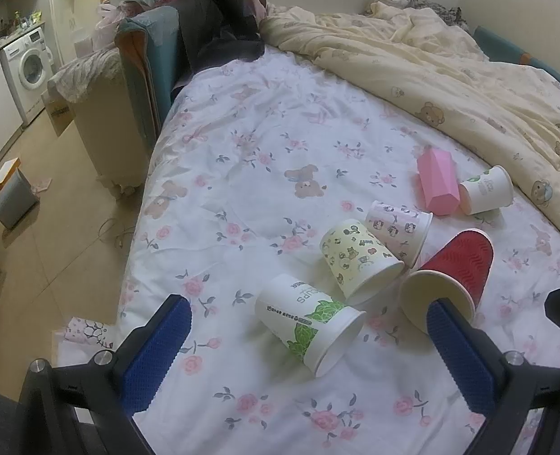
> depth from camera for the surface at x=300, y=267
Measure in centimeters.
Roughly 31.0 cm.
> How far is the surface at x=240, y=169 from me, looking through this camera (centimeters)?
39.7 cm from the camera.
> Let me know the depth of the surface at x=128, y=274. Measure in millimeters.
278 mm or so.
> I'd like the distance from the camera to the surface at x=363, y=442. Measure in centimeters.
That's 18.4 cm.
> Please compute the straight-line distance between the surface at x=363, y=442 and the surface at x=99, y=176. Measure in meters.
approx 1.115 m
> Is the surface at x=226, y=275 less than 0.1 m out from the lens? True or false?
False.
